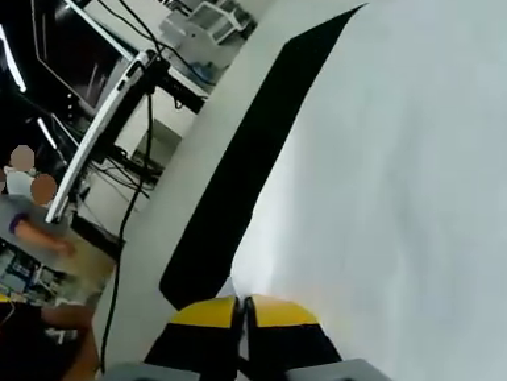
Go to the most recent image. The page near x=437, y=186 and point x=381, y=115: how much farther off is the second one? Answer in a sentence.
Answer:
Subtracting the depth of the page near x=437, y=186 from that of point x=381, y=115 gives 4.5 cm.
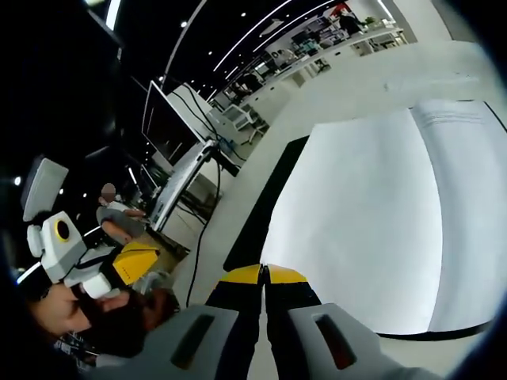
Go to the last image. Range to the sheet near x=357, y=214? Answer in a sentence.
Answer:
Looking through the camera, the sheet near x=357, y=214 is about 15.6 cm away.
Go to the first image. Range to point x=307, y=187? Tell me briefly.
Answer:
The camera depth at point x=307, y=187 is 15.3 cm.
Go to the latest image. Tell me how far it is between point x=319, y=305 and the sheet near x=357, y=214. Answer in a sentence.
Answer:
The actual distance between point x=319, y=305 and the sheet near x=357, y=214 is close to 12.5 cm.
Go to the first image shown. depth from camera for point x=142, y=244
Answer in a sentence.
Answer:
Relative to the camera, point x=142, y=244 sits at a depth of 31.9 cm.
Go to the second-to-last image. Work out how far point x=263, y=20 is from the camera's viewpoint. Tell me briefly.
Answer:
In camera coordinates, point x=263, y=20 has a depth of 50.9 cm.
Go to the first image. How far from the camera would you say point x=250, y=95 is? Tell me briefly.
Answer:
Point x=250, y=95 sits 31.2 cm from the camera.
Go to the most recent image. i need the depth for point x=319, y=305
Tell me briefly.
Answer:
Along the camera's viewing axis, point x=319, y=305 is 6.2 cm out.
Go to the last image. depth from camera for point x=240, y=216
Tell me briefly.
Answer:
Measured from the camera, point x=240, y=216 is 33.4 cm away.
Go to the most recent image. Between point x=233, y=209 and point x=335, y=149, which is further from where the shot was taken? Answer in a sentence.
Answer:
From the camera's viewpoint, the farther of point x=335, y=149 and point x=233, y=209 is point x=233, y=209.
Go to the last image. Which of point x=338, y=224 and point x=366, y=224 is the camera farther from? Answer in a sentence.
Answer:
Depth comparison of point x=338, y=224 and point x=366, y=224: the farther is point x=338, y=224.
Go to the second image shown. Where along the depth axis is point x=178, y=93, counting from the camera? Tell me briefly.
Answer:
In camera coordinates, point x=178, y=93 has a depth of 353.0 cm.
